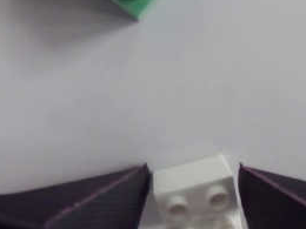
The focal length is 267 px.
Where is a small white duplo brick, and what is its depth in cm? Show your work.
Position in the image: (197, 202)
Edge pixels: (158, 212), (236, 192)
Size in pixels = √((236 - 158)² + (212 - 192)²) = 81 px
Actual size ≈ 3.2 cm
Distance = focal length × actual size / size in pixels = 267 × 3.2 / 81 = 10.5 cm
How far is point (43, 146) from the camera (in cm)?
10.5
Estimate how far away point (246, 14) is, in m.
0.104
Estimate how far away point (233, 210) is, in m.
0.104
